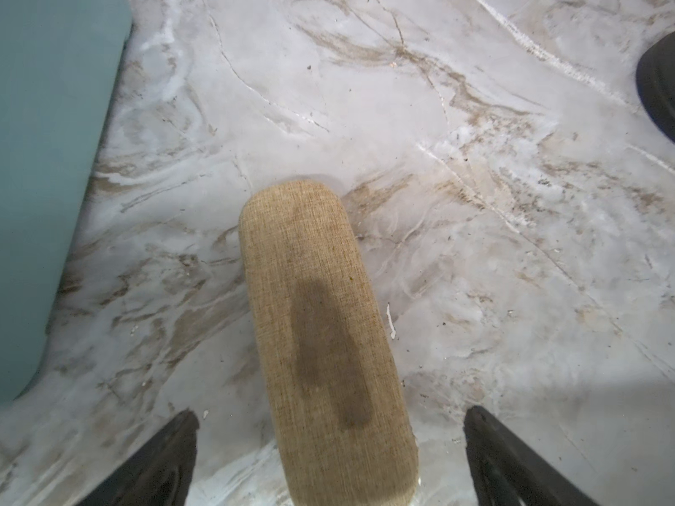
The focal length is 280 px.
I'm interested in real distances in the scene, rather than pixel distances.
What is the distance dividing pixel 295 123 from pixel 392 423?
179 millimetres

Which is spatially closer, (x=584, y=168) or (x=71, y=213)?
(x=71, y=213)

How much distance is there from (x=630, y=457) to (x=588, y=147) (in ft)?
0.610

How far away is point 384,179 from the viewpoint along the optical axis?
0.192 metres

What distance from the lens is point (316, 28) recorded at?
0.225 meters

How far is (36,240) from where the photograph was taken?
0.134 metres

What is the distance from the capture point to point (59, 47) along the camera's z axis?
144mm

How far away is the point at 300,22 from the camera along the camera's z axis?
8.88 inches

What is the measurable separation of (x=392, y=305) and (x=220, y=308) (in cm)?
10.0

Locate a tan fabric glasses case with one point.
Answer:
[313, 306]

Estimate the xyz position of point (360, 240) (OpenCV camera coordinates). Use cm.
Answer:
(1.4, -0.7, 17.8)

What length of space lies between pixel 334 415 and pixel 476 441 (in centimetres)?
5.5

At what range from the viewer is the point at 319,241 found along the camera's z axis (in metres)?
0.140

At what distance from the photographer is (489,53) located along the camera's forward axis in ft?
0.764

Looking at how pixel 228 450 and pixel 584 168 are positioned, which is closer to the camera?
pixel 228 450

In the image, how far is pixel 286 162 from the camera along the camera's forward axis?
189 mm

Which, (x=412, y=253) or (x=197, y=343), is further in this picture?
(x=412, y=253)

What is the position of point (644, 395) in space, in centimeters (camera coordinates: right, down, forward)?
(17.7, 7.7, 16.6)
